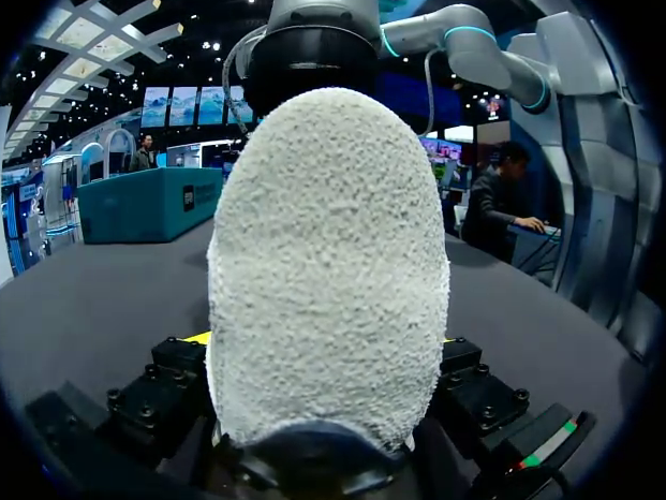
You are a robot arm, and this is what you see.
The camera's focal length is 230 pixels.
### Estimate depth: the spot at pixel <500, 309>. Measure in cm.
19.0cm or so.

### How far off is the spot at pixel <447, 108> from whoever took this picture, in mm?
That's 2620mm.

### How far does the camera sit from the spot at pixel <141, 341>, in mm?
Looks like 119mm.

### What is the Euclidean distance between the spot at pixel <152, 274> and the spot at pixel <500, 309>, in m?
approx 0.417m

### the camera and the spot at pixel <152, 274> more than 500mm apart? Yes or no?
No

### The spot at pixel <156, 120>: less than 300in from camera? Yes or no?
Yes

